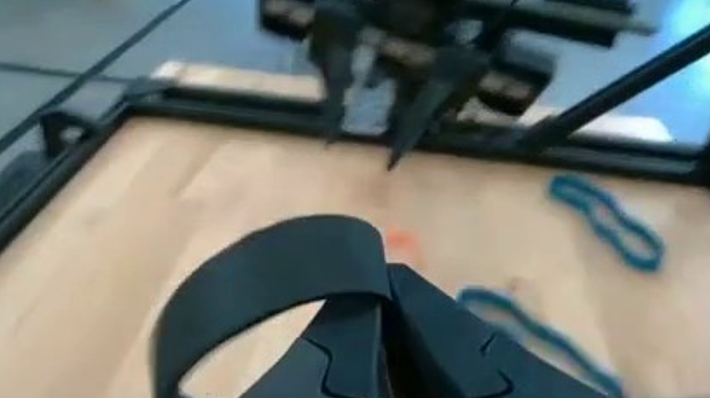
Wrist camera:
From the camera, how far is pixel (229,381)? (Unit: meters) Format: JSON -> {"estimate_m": 0.407}
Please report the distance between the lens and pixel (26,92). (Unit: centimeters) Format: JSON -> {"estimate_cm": 245.3}
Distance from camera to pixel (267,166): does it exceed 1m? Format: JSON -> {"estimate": false}
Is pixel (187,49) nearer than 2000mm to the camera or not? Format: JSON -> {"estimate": false}
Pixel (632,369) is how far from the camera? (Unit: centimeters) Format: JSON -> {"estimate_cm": 45.2}
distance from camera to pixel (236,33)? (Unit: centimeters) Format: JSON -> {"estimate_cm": 315.6}
